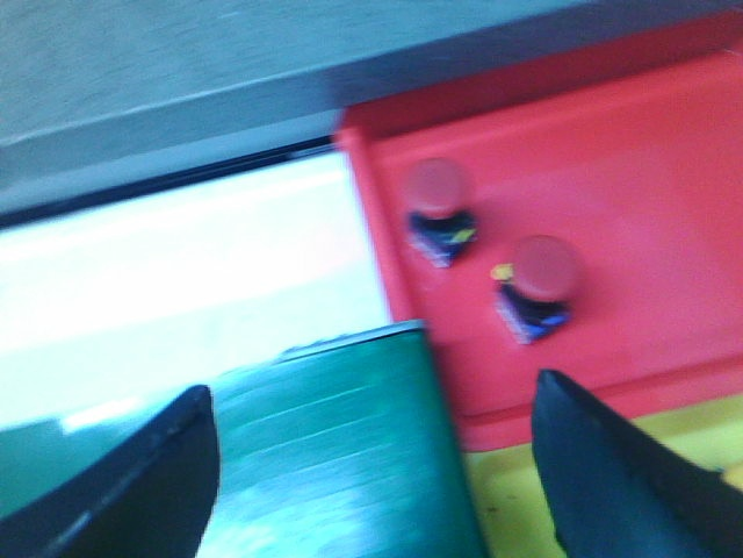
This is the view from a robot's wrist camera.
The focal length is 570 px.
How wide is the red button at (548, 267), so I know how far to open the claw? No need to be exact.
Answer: Around 3 centimetres.
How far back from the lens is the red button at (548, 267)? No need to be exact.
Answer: Around 30 centimetres.
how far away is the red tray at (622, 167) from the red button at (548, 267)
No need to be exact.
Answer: Around 15 centimetres.
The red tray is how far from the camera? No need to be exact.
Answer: Around 40 centimetres.
